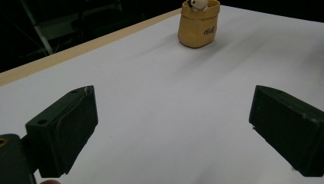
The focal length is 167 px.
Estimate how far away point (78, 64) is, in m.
0.330
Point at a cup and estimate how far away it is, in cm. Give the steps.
Pixel: (199, 27)
Opposite edges: (179, 20), (216, 25)
Apparent span = √((216 - 179)² + (25 - 20)²) = 37 px
Physical span ≈ 7.7 cm
Distance from the camera = focal length · physical span / apparent span = 167 · 7.7 / 37 = 34.8 cm
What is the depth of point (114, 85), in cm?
27.6
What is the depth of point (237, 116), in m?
0.216
